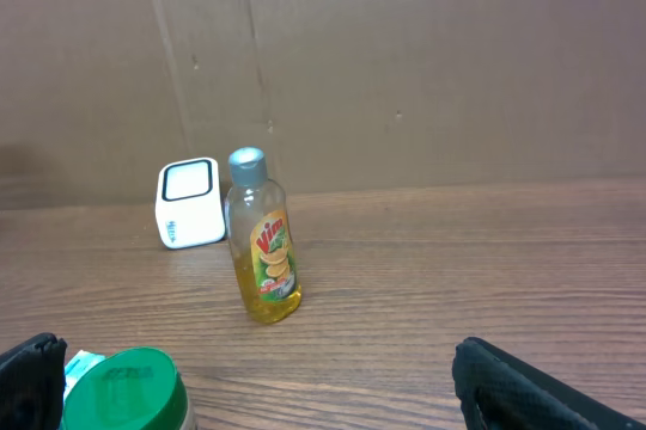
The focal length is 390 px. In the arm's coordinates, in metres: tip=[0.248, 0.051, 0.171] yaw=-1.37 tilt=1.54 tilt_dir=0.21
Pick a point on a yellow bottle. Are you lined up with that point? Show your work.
Yellow bottle: pixel (255, 202)
Spot straight below the gripper: below the picture
Gap right in the picture ≈ -0.024 m
Gap up in the picture ≈ 0.229 m
Picture right, in the arm's axes = (cos(yaw), sin(yaw)) = (cos(-1.37), sin(-1.37)) = (0.199, -0.980)
Picture up, in the arm's axes = (-sin(yaw), cos(yaw)) = (0.980, 0.199)
Move = gap right · picture right + gap up · picture up = -0.024 · (0.199, -0.980) + 0.229 · (0.980, 0.199) = (0.220, 0.069) m
Target = tip + move = (0.248, 0.051) + (0.220, 0.069) = (0.468, 0.120) m
Length of the move = √(0.220² + 0.069²) = 0.231 m
Lined up (within 0.02 m)? 0.231 ≥ 0.02, so no
